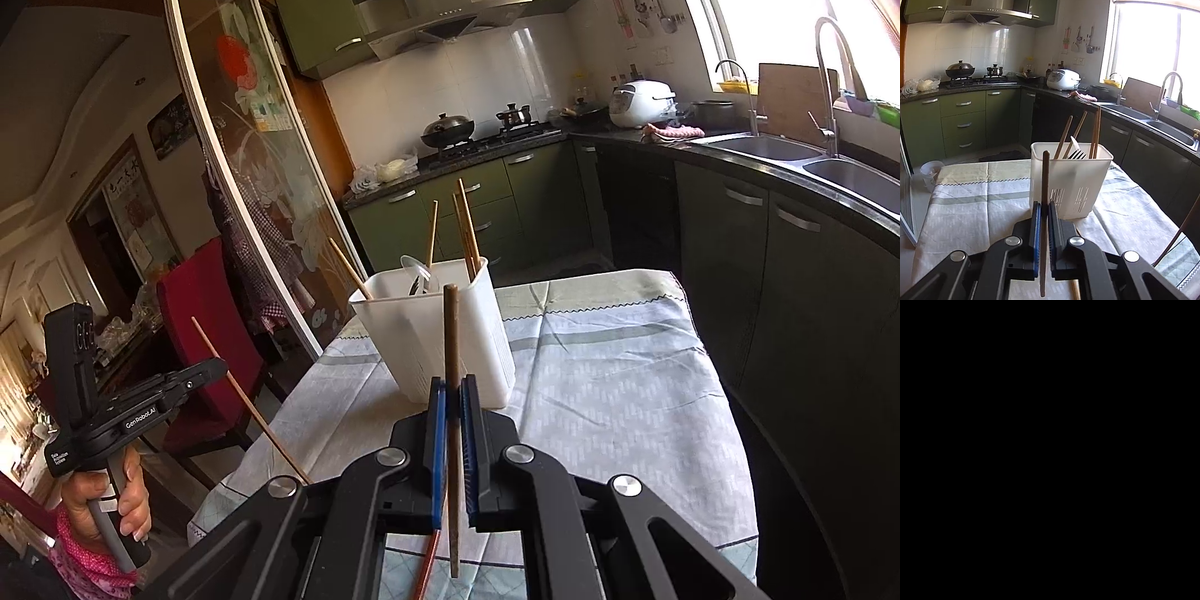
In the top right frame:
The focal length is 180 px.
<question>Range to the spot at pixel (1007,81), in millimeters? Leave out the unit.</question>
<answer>1799</answer>
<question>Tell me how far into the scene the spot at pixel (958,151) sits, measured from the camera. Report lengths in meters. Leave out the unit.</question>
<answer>1.645</answer>
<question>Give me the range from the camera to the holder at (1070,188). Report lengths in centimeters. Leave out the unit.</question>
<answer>31.1</answer>
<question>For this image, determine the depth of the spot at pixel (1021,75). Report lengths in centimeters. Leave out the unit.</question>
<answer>184.9</answer>
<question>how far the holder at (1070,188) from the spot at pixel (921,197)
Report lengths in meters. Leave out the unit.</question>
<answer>1.433</answer>
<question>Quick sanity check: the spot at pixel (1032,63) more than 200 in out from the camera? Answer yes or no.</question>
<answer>No</answer>
